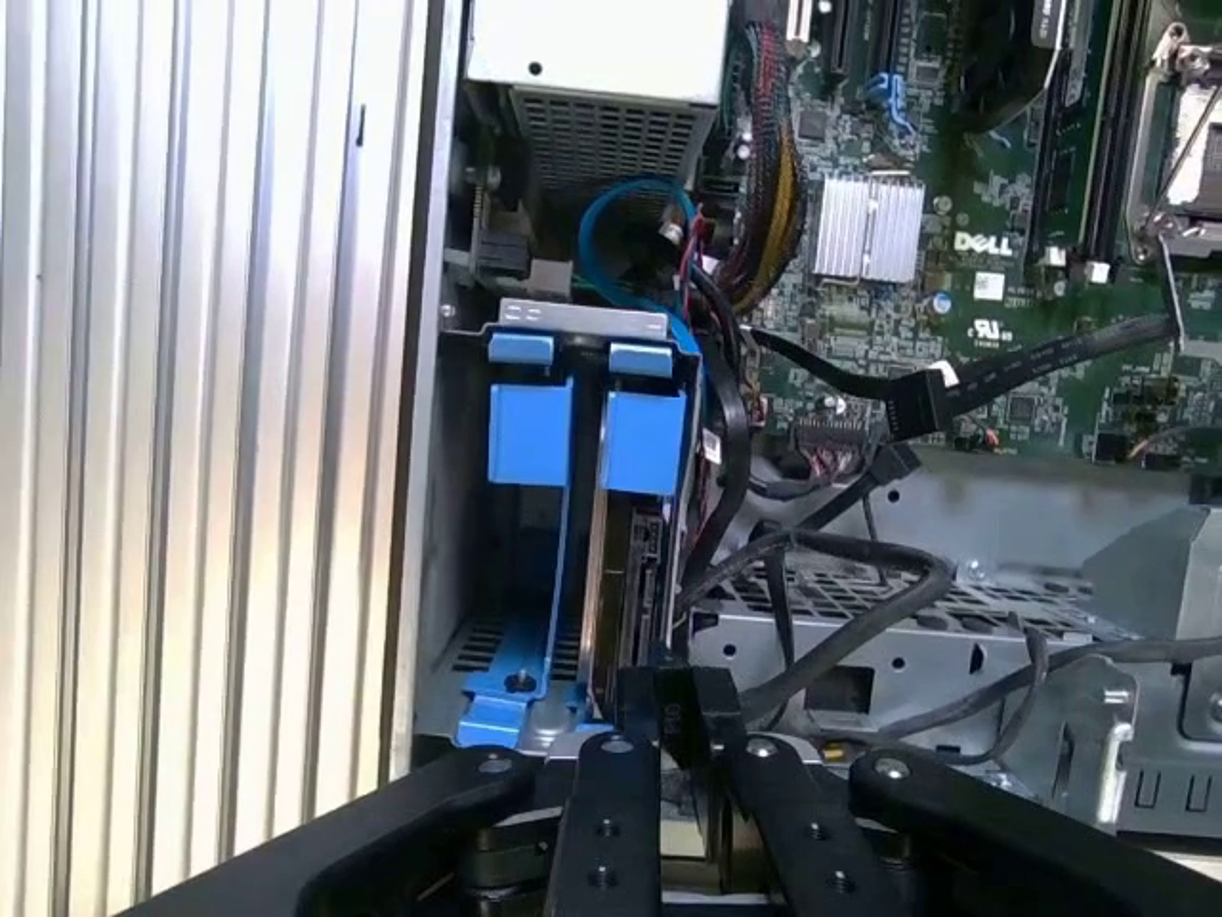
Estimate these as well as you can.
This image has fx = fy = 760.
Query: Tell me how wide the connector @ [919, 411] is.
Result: ~1.3 cm
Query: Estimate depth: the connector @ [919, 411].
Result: ~16.3 cm
